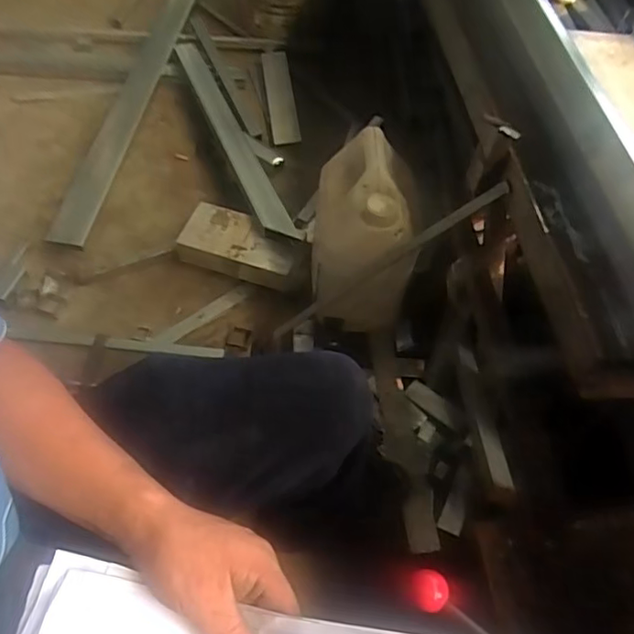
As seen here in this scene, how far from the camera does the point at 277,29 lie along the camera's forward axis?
4.372 ft

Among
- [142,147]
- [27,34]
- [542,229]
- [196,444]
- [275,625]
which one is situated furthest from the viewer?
[27,34]

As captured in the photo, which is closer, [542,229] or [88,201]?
[542,229]

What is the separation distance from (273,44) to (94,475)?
123.5 centimetres

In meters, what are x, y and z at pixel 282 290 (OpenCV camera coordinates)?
(-0.066, -0.050, 1.086)

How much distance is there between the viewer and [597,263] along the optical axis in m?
0.669

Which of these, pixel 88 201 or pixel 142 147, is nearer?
pixel 88 201

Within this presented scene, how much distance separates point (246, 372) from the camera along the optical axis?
0.522m

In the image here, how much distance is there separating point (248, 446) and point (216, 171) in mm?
854

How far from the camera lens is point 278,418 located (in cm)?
50.5

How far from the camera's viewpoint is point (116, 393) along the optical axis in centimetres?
50.4

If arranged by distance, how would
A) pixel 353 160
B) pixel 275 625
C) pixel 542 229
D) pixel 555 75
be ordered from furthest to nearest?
pixel 555 75, pixel 353 160, pixel 542 229, pixel 275 625

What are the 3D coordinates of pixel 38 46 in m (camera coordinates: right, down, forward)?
(-0.697, -0.679, 1.417)

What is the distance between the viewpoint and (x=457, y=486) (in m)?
0.932

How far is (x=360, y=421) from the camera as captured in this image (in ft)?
1.717

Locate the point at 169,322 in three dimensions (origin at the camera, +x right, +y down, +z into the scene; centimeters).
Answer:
(-28.2, 1.0, 108.4)

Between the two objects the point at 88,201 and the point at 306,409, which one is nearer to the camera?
the point at 306,409

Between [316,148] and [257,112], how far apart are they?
0.187 m

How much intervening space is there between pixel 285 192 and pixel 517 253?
1.675ft

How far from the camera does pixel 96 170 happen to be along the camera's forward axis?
1.233m

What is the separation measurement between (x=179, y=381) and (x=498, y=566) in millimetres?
412

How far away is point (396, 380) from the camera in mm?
1024

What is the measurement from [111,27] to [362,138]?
927 millimetres
